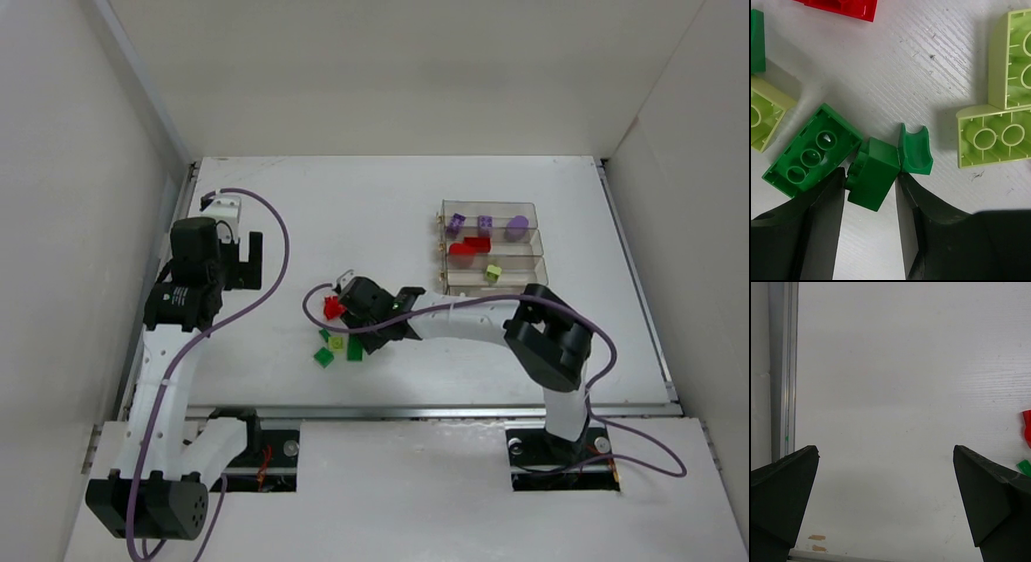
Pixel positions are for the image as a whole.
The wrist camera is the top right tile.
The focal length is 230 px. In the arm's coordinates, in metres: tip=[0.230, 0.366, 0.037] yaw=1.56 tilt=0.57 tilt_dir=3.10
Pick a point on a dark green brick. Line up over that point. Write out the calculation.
Dark green brick: pixel (876, 162)
Spot straight below the gripper: (869, 171)
Error right in the image ≈ 0.004 m
Error up in the image ≈ 0.013 m
Image right, in the arm's axes = (cos(yaw), sin(yaw)) = (cos(1.56), sin(1.56)) = (0.011, 1.000)
Image up, in the arm's axes = (-sin(yaw), cos(yaw)) = (-1.000, 0.011)
Move = error right * image right + error up * image up = 0.004 * (0.011, 1.000) + 0.013 * (-1.000, 0.011) = (-0.013, 0.004) m
Goal = tip + move = (0.230, 0.366) + (-0.013, 0.004) = (0.217, 0.370) m
Distance to move = sqrt((-0.013)^2 + 0.004^2) = 0.014 m
Lined up before moving (within 0.02 m)? 0.014 < 0.02, so yes
